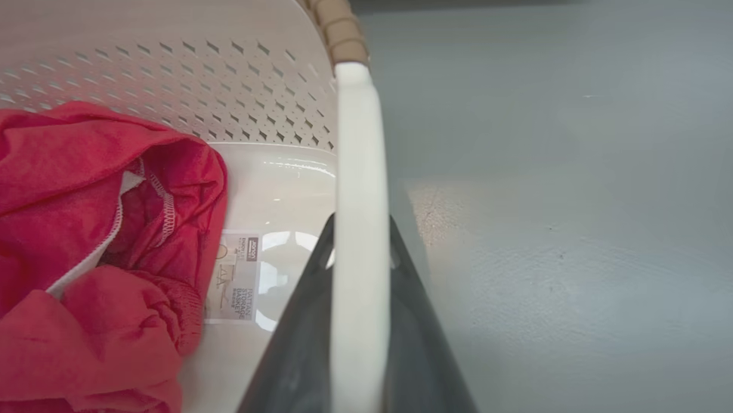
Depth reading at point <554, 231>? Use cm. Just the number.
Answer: 22.1
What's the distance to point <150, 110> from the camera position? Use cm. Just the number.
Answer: 22.7
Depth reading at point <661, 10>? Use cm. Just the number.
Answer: 24.6
